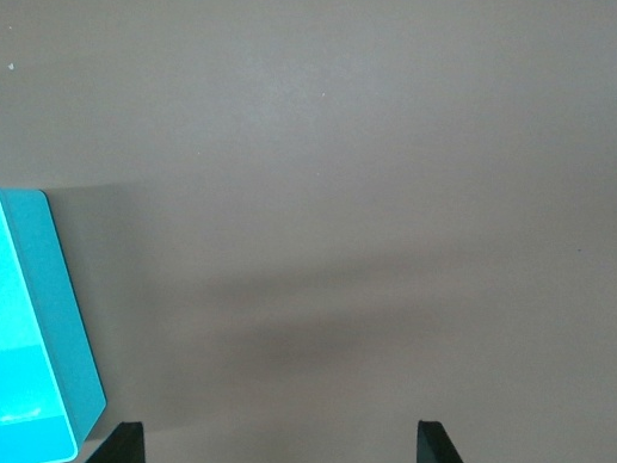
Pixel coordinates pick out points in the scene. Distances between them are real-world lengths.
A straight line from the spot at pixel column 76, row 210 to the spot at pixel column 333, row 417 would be 43 centimetres long.
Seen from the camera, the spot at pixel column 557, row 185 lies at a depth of 57 centimetres.
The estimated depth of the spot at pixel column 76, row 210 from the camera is 57 centimetres.
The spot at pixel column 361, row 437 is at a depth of 62 centimetres.
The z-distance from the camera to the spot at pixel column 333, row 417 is 62 centimetres.
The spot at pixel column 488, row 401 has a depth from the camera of 61 centimetres.
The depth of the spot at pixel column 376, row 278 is 59 centimetres.
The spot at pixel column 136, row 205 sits 57 centimetres from the camera.
